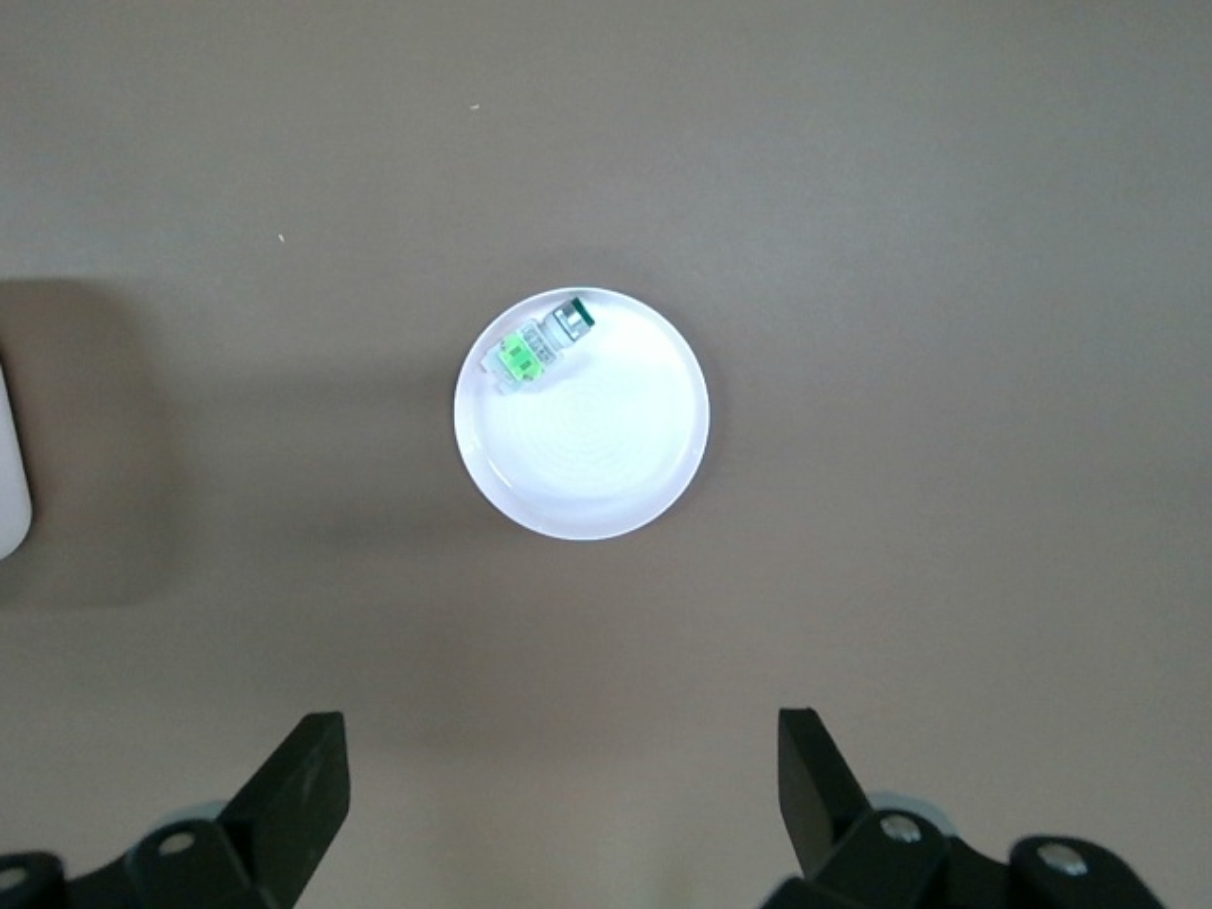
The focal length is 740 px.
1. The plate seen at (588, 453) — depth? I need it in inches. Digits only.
21.3
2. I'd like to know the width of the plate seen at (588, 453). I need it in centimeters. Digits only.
18.2
